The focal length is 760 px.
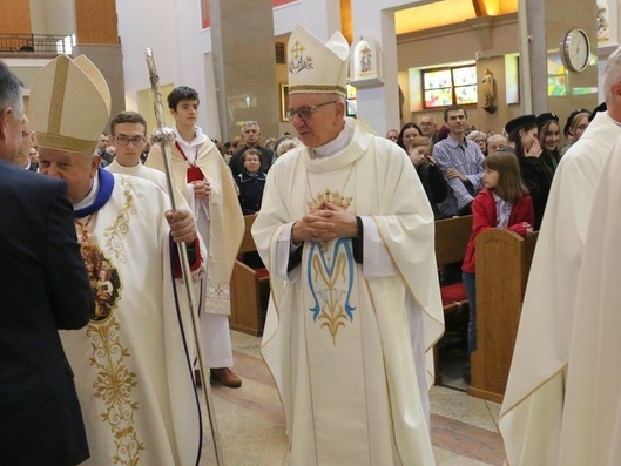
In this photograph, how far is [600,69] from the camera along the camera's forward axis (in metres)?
12.9

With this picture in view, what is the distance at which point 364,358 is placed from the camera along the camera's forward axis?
2.87 m

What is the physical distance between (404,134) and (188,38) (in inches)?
565

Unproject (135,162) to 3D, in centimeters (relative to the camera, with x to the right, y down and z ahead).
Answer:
(-99, -40, 428)

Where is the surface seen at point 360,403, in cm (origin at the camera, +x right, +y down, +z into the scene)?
(19, 64, 285)

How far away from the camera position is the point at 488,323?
456 centimetres

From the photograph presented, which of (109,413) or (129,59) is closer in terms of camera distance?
(109,413)

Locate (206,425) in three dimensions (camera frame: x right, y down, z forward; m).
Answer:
(-0.60, 1.10, 4.30)

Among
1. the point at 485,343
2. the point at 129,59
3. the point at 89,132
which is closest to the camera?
the point at 89,132

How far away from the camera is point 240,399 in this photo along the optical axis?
185 inches

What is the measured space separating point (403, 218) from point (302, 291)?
1.60 feet

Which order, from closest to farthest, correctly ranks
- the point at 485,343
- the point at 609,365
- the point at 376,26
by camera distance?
the point at 609,365 → the point at 485,343 → the point at 376,26

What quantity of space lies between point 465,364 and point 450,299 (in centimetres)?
46

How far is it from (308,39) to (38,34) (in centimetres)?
2131

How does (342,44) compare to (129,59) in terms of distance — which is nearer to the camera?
(342,44)

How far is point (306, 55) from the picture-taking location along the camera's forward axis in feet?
10.1

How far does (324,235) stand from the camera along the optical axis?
2864mm

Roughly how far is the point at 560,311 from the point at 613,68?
0.88m

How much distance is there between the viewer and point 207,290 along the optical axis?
4830mm

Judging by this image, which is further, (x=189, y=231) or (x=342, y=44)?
(x=342, y=44)

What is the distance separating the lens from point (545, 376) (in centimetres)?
279

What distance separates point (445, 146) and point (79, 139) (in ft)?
14.6

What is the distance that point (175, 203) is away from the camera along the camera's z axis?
8.51ft
